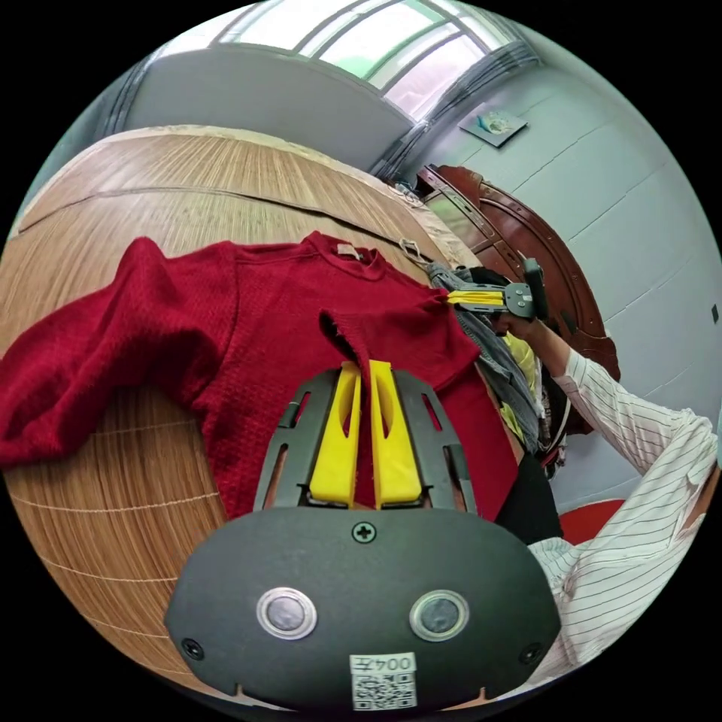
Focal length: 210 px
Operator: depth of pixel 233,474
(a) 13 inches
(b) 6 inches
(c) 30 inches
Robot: (b) 6 inches
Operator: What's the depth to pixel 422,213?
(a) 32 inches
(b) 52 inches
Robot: (b) 52 inches
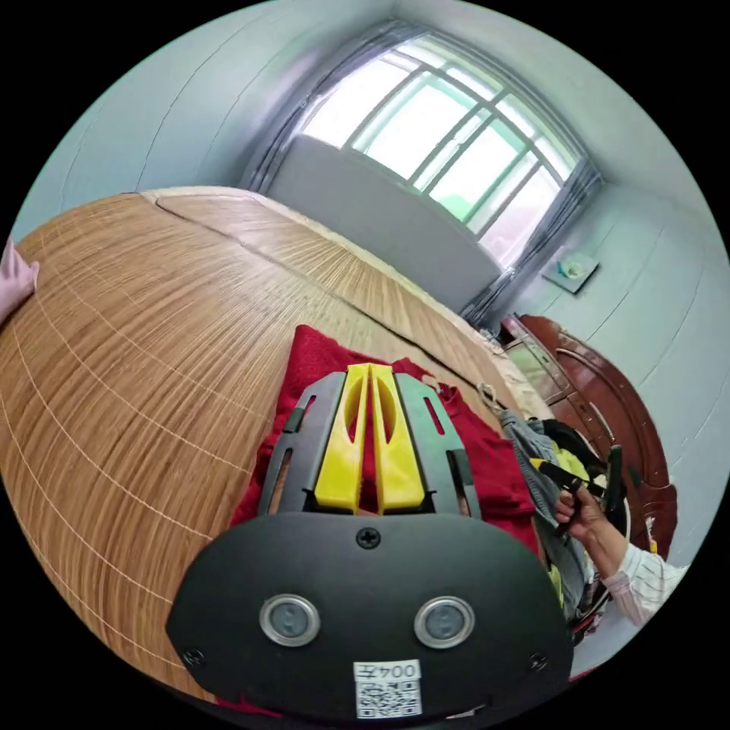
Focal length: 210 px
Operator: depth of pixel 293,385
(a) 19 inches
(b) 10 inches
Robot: (b) 10 inches
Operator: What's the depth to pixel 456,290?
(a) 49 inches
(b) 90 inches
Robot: (b) 90 inches
